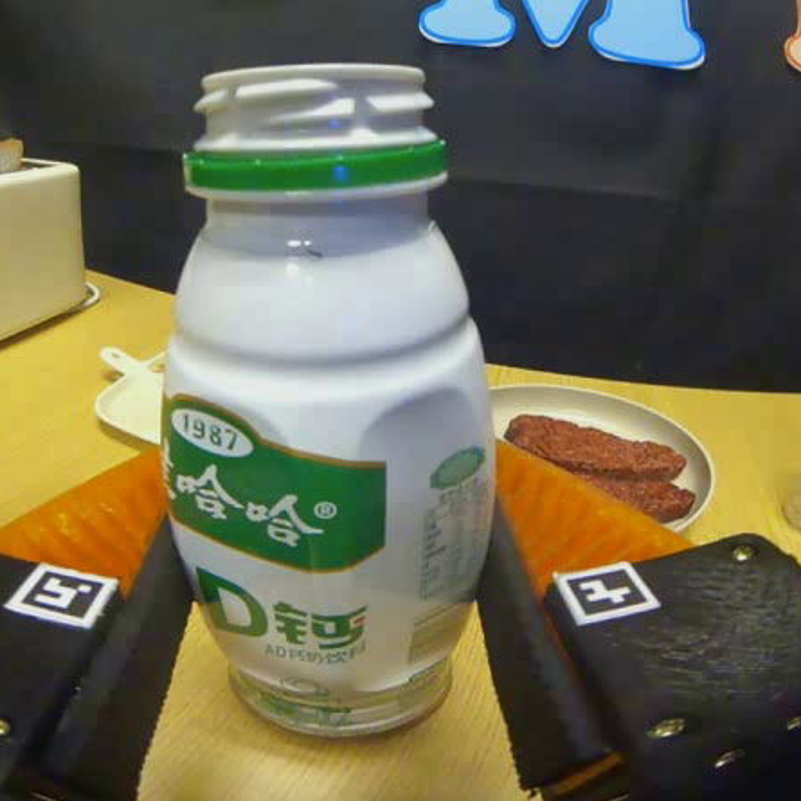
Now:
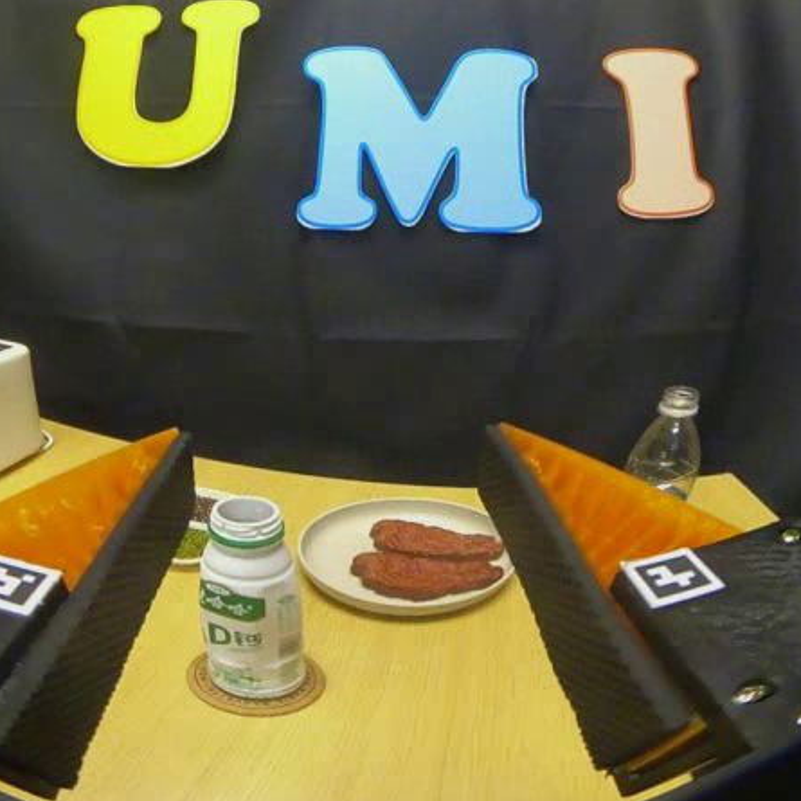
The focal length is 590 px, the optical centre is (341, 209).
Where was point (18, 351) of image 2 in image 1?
[64, 170]
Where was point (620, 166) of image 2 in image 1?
[786, 16]
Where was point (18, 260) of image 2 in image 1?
[83, 89]
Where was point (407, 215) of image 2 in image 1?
[552, 33]
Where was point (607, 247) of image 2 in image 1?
[771, 106]
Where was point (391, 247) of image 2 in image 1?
[529, 73]
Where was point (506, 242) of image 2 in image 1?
[663, 81]
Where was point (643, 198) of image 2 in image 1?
out of view
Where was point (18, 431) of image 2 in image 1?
[53, 277]
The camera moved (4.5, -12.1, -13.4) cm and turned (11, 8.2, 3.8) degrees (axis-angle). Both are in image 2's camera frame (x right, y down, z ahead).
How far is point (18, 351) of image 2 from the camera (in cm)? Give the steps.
Match in image 1: (64, 170)
Lens distortion: too large to triangulate
Depth by eye ≈ 62.4 cm
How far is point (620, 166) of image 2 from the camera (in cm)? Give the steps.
Match in image 1: (786, 16)
Lens distortion: too large to triangulate
Depth by eye ≈ 78.6 cm
